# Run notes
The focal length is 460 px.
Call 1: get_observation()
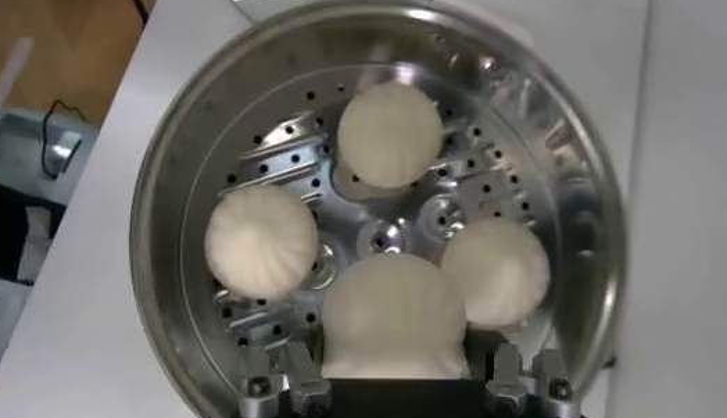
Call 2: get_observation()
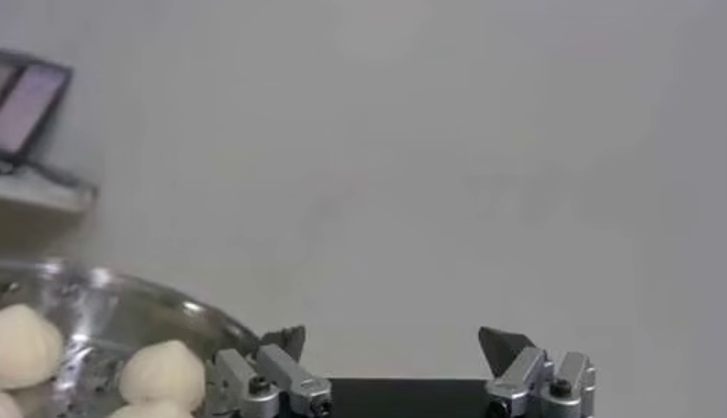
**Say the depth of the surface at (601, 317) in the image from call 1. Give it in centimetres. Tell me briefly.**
25.9 cm.

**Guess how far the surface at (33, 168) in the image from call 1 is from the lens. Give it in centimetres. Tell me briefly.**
105.2 cm or so.

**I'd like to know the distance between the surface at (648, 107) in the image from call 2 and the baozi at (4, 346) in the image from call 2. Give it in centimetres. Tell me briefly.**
Approximately 59.6 cm.

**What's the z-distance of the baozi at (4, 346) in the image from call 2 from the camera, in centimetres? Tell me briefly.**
It's roughly 35.3 cm from the lens.

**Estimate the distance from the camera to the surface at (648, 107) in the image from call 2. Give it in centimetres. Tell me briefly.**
I'd say 43.3 cm.

